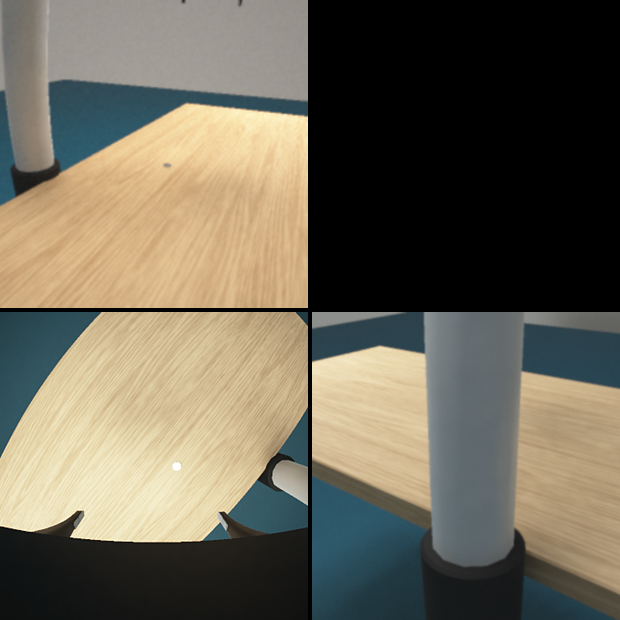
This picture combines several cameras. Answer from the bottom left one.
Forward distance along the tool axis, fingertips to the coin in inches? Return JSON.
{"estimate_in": 11.7}
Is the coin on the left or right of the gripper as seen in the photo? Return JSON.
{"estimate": "right"}
